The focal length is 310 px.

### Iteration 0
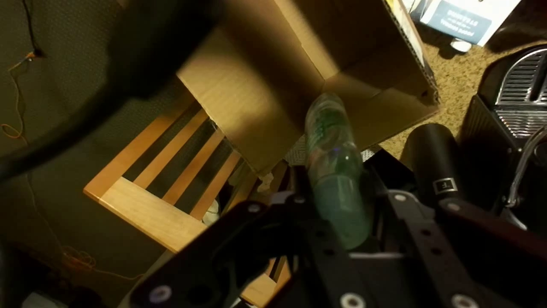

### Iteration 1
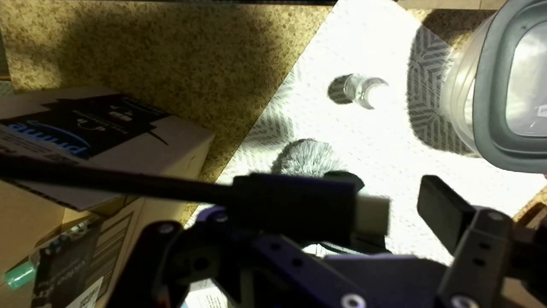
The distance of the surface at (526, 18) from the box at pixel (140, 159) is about 34 cm.
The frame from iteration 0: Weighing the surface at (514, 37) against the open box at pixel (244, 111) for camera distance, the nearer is the open box at pixel (244, 111).
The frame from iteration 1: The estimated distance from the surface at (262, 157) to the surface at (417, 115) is 21 cm.
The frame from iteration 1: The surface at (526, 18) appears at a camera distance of 27 cm.
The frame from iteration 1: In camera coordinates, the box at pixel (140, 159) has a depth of 25 cm.
